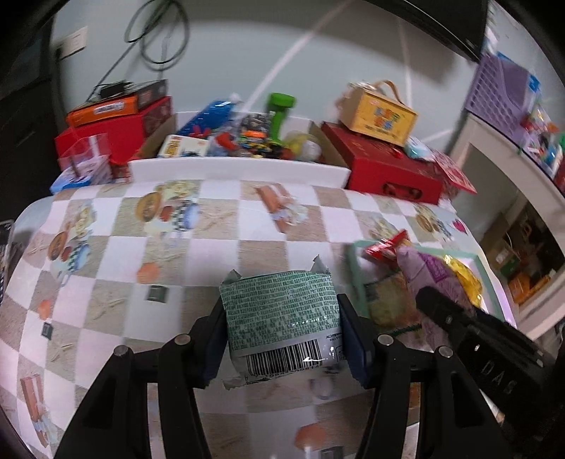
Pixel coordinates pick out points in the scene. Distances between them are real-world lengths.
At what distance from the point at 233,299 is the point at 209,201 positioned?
0.738 ft

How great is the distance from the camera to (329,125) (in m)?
0.552

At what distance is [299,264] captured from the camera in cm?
26.5

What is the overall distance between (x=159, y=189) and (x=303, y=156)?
29.2cm

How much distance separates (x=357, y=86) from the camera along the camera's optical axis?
447 mm

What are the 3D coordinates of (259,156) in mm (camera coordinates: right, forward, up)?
(-52, 481, 202)

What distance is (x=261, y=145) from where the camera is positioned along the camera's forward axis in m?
0.479

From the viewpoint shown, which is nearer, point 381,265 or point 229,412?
point 229,412

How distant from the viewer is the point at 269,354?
85mm

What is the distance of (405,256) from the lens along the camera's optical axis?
15.1 cm

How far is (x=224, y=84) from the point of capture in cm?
47.1

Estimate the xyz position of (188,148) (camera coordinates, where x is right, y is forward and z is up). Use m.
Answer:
(-0.200, 0.404, 0.202)

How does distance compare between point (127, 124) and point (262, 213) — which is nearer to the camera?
point (262, 213)

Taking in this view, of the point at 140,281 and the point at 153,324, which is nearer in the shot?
the point at 153,324

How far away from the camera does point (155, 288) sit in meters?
0.206

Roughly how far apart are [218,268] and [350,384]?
0.190 m

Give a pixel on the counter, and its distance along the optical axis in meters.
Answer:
(219, 247), 0.257 meters

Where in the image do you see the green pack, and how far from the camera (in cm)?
(281,311), 9.5 cm

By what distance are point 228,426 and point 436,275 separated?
207mm
